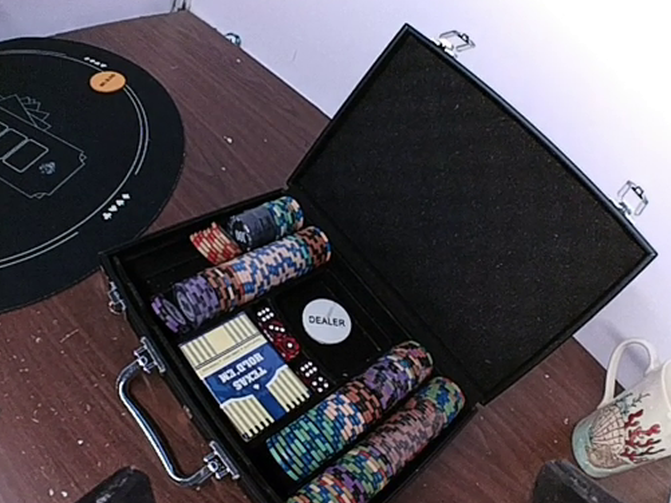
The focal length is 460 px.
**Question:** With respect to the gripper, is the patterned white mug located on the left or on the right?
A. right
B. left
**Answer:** A

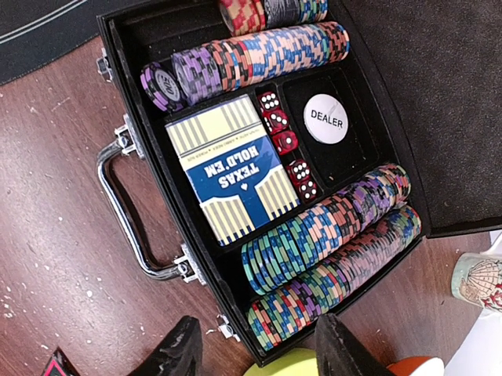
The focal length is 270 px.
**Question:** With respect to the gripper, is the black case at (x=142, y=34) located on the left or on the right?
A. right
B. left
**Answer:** B

